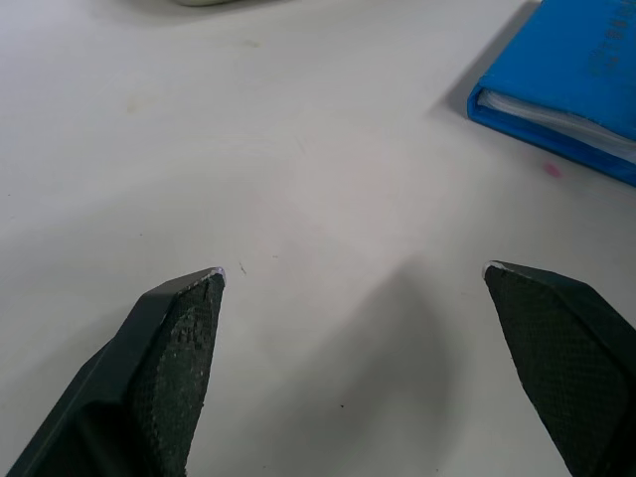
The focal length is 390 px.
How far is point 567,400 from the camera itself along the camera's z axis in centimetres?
7.0

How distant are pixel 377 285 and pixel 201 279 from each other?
64mm

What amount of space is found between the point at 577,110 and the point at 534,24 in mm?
75

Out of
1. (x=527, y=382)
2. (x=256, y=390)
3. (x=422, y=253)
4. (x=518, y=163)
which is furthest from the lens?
(x=518, y=163)

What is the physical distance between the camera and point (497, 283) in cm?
9.6

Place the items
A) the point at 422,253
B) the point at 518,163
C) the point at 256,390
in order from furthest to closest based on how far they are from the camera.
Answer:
the point at 518,163, the point at 422,253, the point at 256,390

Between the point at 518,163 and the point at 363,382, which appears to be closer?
the point at 363,382

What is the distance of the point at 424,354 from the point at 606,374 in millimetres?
61

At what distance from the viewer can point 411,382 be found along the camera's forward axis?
0.370 feet

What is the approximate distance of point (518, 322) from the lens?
0.285 ft

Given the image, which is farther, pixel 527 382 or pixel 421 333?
pixel 421 333

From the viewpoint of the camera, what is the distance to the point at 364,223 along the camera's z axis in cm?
14.6

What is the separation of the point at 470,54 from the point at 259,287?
7.55 inches

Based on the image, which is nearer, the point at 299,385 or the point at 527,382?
the point at 527,382

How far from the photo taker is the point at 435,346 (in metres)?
0.12

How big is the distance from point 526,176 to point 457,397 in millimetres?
110

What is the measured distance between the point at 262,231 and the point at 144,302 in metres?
0.07

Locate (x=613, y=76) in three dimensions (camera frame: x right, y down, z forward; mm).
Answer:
(139, -77, 184)

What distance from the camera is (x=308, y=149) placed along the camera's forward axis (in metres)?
0.17

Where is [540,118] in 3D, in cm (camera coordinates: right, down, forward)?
(10.0, -5.4, 17.7)

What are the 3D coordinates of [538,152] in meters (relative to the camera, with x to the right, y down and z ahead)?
(0.103, -0.040, 0.184)

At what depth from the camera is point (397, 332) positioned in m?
0.12

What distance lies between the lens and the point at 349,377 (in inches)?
4.43
